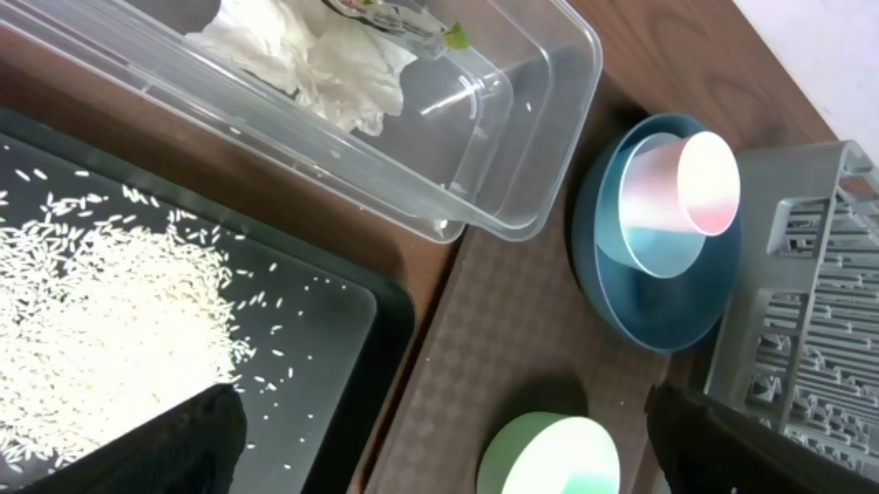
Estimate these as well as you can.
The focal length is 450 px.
gap fingertips the pink cup seen at (688,185) = 299 mm.
the small pale bowl seen at (659,254) distance from fingertips = 329 mm.
